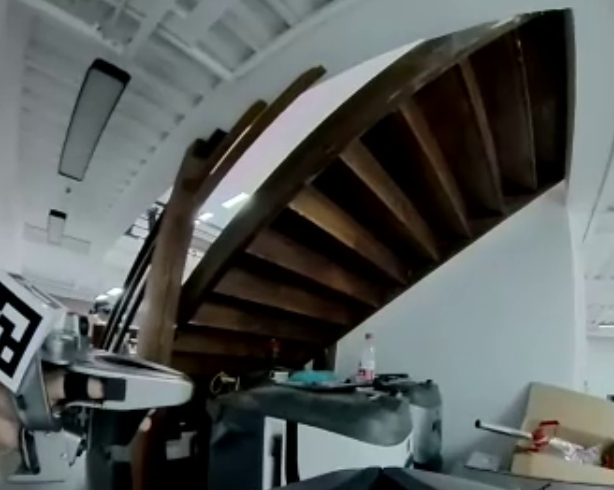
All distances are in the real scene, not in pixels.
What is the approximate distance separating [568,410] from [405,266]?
142.6cm

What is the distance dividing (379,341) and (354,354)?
0.920ft

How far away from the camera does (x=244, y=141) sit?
1387 mm

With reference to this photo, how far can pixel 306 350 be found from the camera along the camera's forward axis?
2189 millimetres

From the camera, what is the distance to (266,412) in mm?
751

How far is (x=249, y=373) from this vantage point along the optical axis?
174.4cm

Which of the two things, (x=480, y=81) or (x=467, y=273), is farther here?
(x=467, y=273)

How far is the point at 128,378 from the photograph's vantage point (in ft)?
0.681

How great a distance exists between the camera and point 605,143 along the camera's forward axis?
3.244 ft

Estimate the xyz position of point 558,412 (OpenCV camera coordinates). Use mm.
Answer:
(1385, 879, 972)

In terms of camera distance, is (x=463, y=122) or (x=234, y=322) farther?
(x=234, y=322)

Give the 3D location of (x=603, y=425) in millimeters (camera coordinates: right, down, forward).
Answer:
(1571, 892, 760)

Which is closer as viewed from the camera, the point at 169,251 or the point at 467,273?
the point at 169,251

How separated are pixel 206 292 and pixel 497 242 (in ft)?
5.909

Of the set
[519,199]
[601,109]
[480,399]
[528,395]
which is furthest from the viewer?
[519,199]

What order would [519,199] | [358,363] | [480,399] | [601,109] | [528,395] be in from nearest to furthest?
1. [601,109]
2. [528,395]
3. [480,399]
4. [519,199]
5. [358,363]

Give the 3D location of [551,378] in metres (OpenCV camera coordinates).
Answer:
(1.457, 0.746, 1.152)

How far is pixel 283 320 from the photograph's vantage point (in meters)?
1.907

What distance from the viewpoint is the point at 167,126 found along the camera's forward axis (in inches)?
76.70

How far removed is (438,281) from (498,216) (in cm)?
62.8

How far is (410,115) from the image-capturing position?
107.0 centimetres

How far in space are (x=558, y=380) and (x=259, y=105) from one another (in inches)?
90.00

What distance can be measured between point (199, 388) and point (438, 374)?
1600mm
